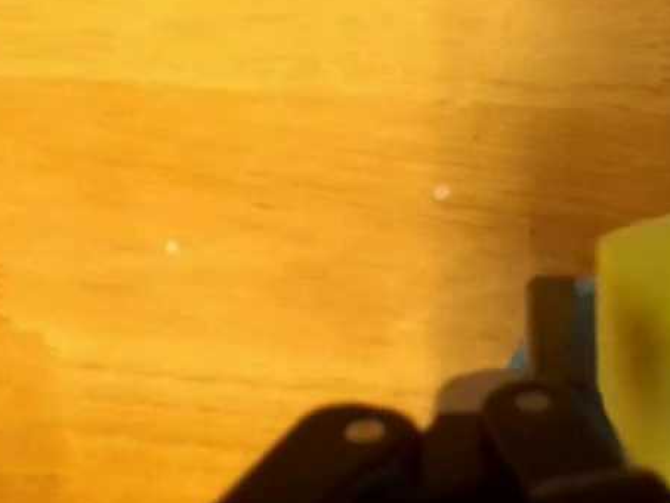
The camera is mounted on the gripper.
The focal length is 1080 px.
Q1. how far away is the spot at <567, 61> from the spot at <500, 178>
Use inches. Tell me briefly.
A1. Just about 1.4 inches.

Q2. how far is it the spot at <633, 440> to the spot at <404, 296>
Use inches. Tell me briefly.
A2. Around 5.4 inches.

Q3. Camera-to-spot at <404, 296> range, in inches? Tell me briefly.
A3. Estimated at 11.6 inches.

Q4. How far off is the spot at <98, 283> from whoever took this picture, in inches? Tell me briefly.
A4. About 12.9 inches.

